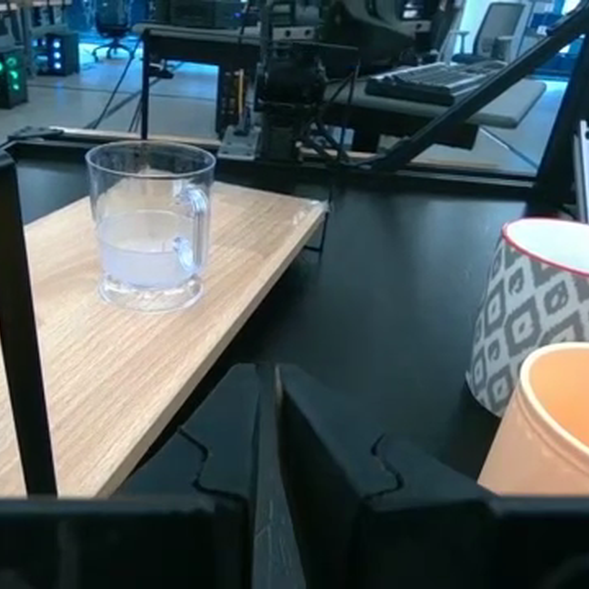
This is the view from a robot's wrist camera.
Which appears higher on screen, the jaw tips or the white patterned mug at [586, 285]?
the white patterned mug at [586, 285]
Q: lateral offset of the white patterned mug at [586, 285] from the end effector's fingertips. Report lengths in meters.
0.16 m to the right
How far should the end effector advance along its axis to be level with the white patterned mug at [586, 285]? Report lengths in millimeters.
141 mm
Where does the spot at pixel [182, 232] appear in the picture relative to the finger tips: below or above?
above
